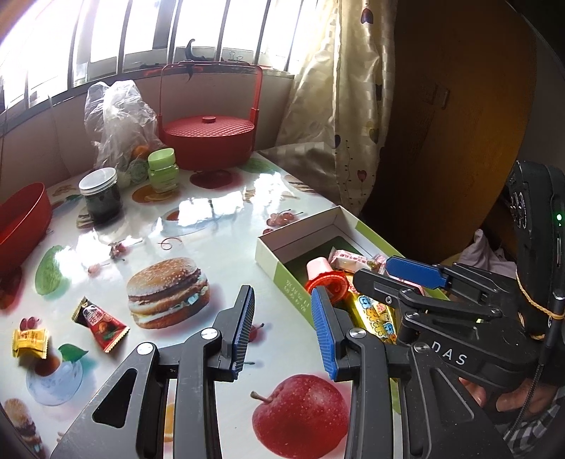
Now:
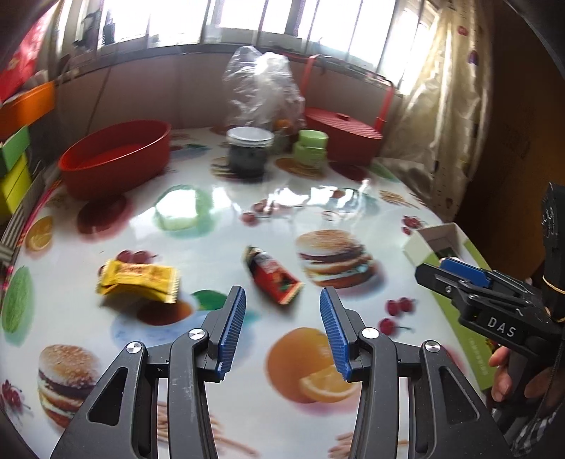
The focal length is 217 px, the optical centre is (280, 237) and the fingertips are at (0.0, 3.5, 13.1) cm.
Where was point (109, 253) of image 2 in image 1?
[15, 322]
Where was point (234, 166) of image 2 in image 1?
[91, 213]
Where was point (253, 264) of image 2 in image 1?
[83, 318]
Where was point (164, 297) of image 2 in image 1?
[41, 354]
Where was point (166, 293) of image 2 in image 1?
[42, 351]
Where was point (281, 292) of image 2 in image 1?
[107, 341]
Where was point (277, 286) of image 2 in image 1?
[102, 335]
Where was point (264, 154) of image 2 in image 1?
[116, 192]
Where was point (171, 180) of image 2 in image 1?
[48, 243]
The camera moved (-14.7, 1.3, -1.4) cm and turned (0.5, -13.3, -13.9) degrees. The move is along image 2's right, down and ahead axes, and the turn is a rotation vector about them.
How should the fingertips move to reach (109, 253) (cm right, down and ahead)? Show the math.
In image 1: (15, 322)
Lens distortion: too large to triangulate
Depth by eye: about 18.0 cm
Right of the camera: about -18.5 cm
Down from the camera: about 1.7 cm
From the fingertips = (right, down, depth) - fingertips = (-18.5, 1.7, 18.0) - (0.0, 3.5, 13.1) = (-18.5, -1.8, 4.9) cm
Between the fingers? no
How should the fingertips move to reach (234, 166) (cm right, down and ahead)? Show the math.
In image 1: (91, 213)
Lens distortion: too large to triangulate
Depth by eye: about 32.3 cm
Right of the camera: about -7.2 cm
Down from the camera: about -11.1 cm
From the fingertips = (right, down, depth) - fingertips = (-7.2, -11.1, 32.3) - (0.0, 3.5, 13.1) = (-7.2, -14.6, 19.2) cm
Between the fingers? no
